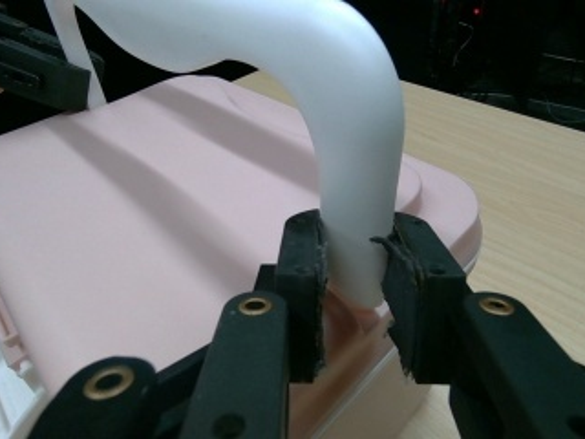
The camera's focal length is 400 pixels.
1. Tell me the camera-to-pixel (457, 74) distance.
184.0 centimetres
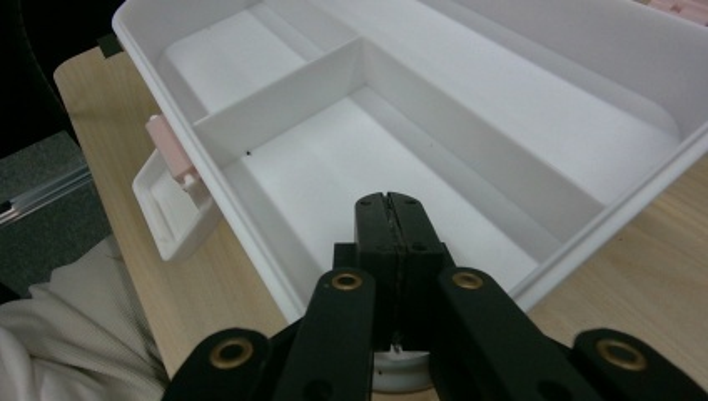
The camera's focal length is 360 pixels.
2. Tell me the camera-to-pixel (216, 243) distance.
25.1 centimetres
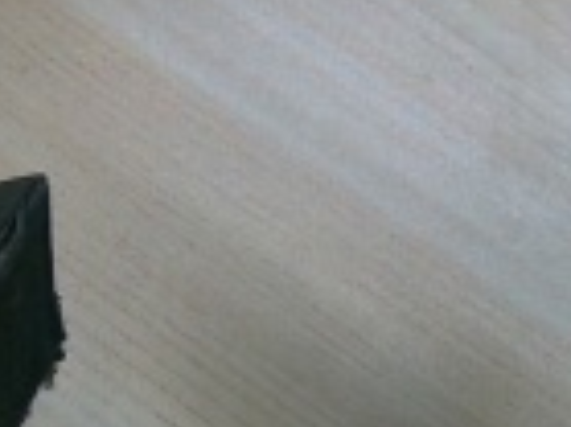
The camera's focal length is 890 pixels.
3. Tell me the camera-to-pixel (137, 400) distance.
13.2 centimetres
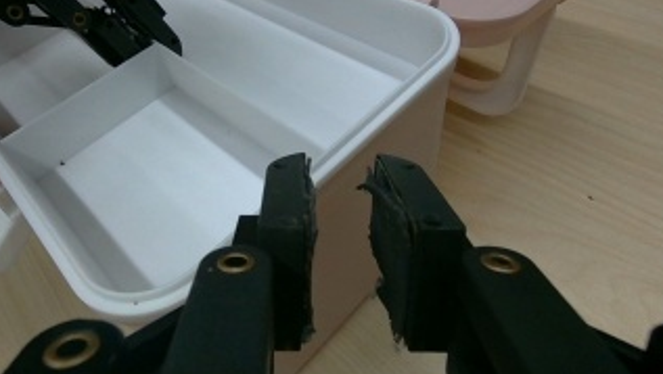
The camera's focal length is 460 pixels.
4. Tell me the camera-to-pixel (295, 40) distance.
21.6 centimetres
